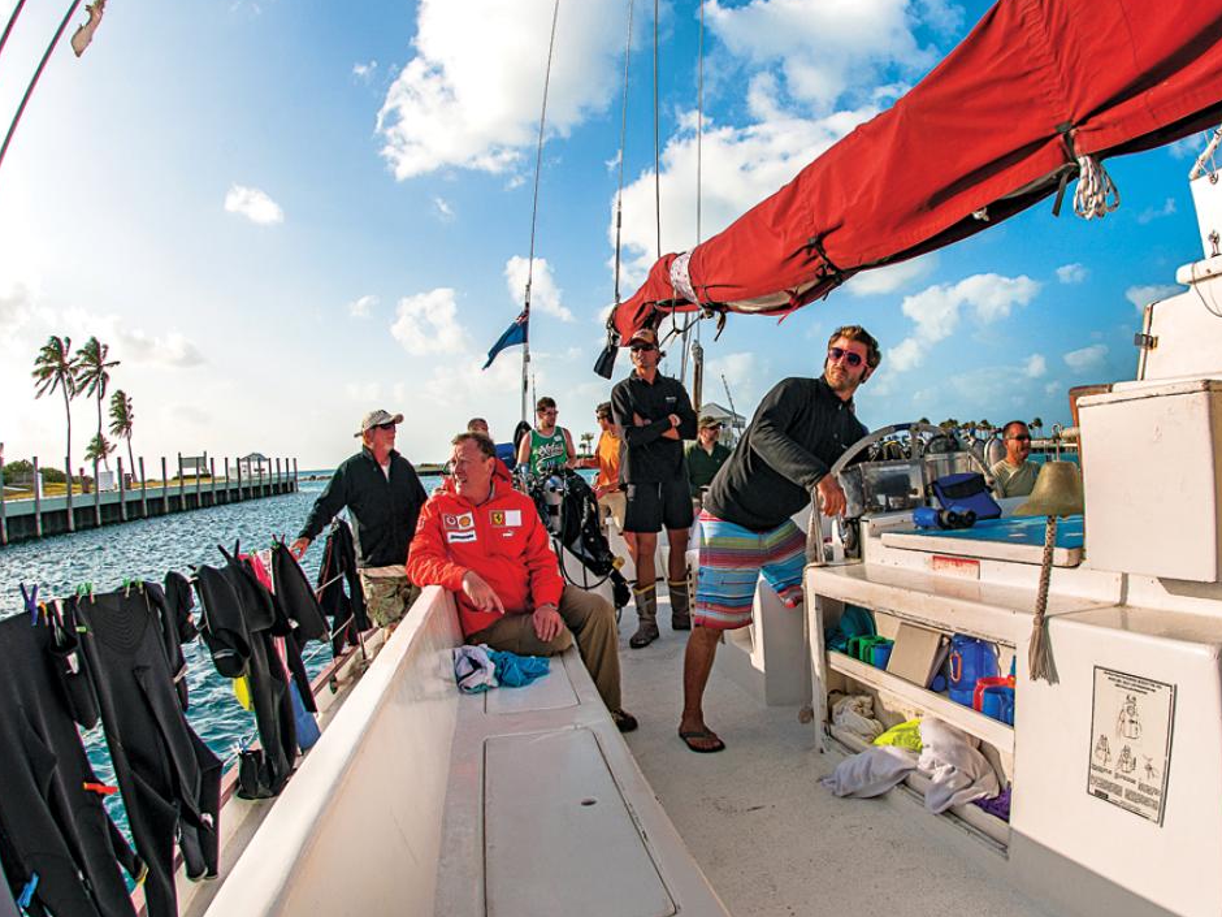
Judging from the image, the man with sunglasses @ (768, 509) is about 5 ft long.
The span of the instruction placard along its longest direction is 1 ft.
The photo places the man with sunglasses @ (768, 509) at a depth of 11 ft.
The camera's distance to the boat console comes out to 7 ft.
